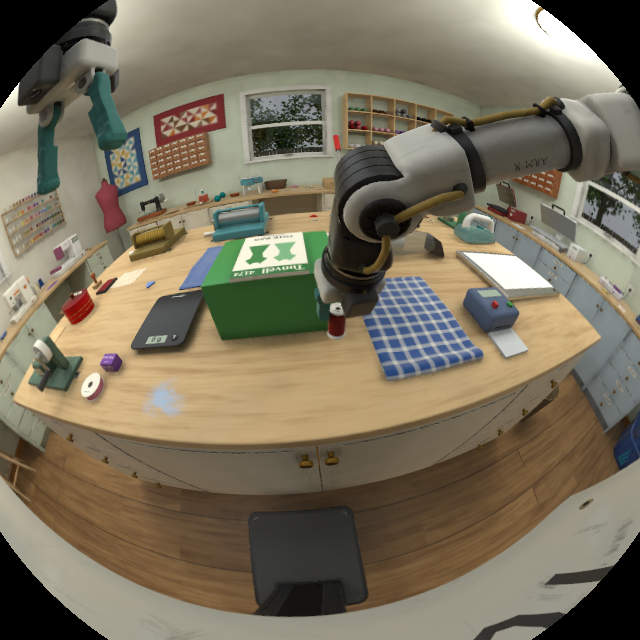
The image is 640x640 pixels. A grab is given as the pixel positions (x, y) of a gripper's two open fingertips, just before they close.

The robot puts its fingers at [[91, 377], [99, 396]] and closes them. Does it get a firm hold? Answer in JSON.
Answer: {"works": true}

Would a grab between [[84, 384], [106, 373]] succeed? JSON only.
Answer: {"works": false, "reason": "blocked"}

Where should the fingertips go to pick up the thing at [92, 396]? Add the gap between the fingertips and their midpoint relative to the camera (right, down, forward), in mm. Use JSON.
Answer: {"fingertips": [[84, 402], [104, 374]], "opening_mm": 90, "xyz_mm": [-532, 161, 340]}

